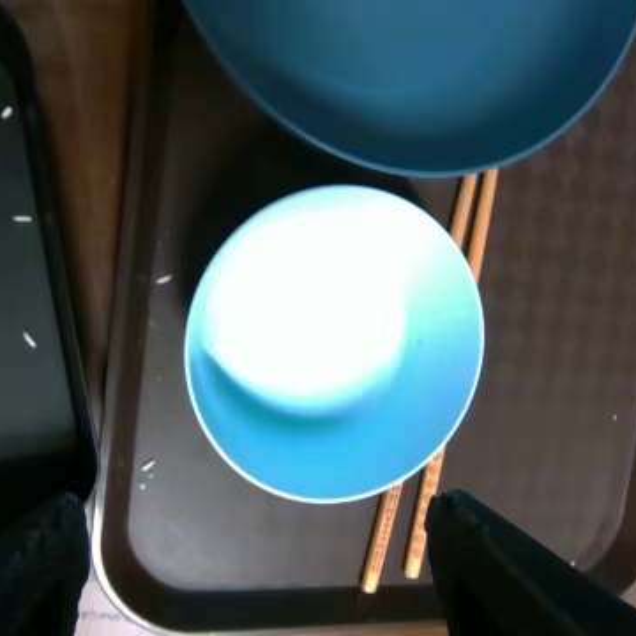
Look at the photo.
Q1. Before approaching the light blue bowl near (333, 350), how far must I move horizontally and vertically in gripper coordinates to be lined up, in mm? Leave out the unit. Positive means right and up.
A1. [36, -56]

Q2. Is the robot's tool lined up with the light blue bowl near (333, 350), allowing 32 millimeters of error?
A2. no

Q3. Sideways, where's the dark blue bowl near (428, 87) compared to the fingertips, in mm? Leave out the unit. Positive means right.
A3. 78

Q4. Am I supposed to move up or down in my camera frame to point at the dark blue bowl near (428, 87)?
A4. up

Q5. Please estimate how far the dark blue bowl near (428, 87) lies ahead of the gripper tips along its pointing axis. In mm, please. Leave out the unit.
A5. 203

